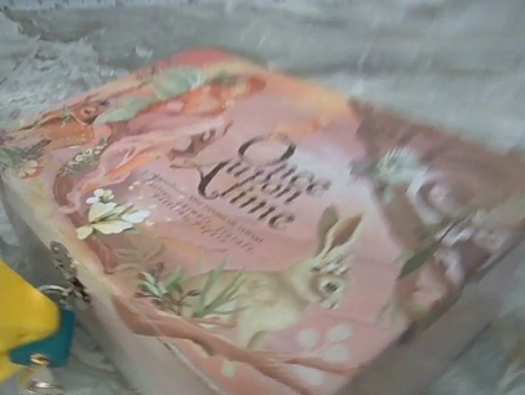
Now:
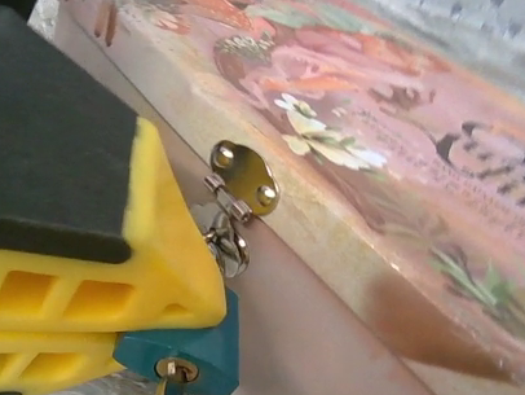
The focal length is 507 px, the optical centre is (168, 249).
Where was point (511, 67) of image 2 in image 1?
[402, 23]
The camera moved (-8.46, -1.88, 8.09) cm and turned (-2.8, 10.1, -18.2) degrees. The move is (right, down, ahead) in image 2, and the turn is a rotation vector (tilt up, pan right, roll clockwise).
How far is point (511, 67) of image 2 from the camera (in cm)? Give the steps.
In image 1: (402, 23)
Lens distortion: small
Corrected for the turn = (402, 23) rotated by (2.8, -10.1, 18.2) degrees = (363, 78)
Parallax in x = 363 - 511 = -148 px
Pixels from centre = 363 - 168 = 195 px
Depth = (focal length * move right - pixels from centre * move ahead) / parallax = (507 * (-8.46) - 195 * 8.09) / (-148) = (-4289.22 - 1577.55) / (-148) = -5866.77 / (-148) = 39.6 cm
